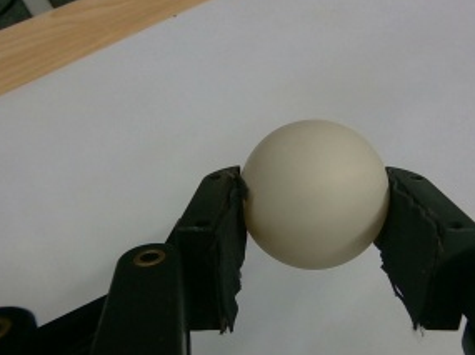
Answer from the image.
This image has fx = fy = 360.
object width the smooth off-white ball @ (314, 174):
3 cm
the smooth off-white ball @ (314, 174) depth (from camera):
8 cm
